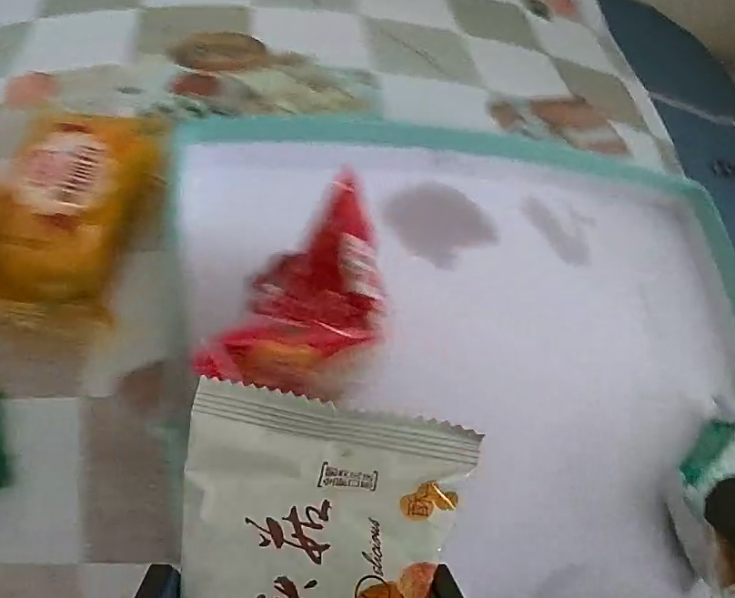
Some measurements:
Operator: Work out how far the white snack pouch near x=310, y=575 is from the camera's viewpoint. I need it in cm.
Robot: 9.6 cm from the camera.
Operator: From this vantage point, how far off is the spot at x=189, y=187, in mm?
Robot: Somewhere near 222 mm.
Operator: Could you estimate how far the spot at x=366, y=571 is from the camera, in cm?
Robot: 9.8 cm from the camera.
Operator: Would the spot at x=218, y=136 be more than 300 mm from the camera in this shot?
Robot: No.
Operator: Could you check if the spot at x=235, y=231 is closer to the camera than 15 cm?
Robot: No.
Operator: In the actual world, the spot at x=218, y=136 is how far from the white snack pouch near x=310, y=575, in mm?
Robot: About 180 mm apart.
